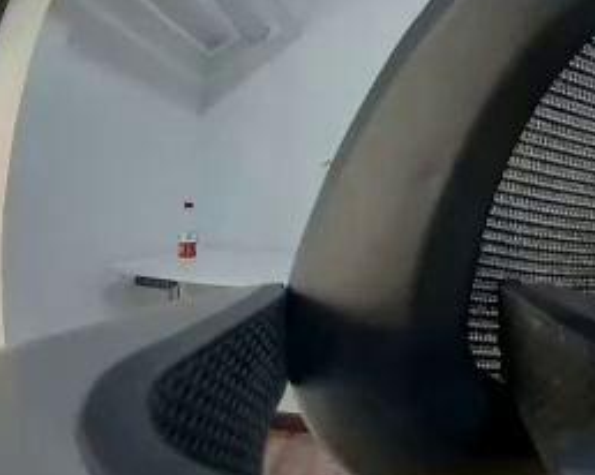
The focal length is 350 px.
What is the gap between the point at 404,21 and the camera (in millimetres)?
1472

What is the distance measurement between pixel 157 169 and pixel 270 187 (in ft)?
1.711

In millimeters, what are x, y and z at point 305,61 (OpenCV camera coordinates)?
(12, -887, 1632)

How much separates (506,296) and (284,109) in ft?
5.659

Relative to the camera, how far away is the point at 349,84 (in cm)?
157.6

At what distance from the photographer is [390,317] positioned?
0.078 m

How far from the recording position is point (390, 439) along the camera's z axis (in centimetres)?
9.0

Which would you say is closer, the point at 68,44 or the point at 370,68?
the point at 68,44

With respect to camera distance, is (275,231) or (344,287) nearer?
(344,287)

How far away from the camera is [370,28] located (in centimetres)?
152.5

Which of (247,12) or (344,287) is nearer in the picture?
(344,287)

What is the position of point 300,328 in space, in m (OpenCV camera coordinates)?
(0.001, 0.023, 0.093)

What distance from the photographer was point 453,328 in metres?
0.077

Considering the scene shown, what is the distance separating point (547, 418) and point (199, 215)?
183.7 centimetres

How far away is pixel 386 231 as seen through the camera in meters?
0.073

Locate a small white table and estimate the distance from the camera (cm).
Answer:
(197, 277), 115.7 cm

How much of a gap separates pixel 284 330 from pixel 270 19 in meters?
1.803

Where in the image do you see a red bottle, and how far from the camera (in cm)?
(187, 229), 130.6 cm

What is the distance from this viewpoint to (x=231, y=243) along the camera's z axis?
69.88 inches
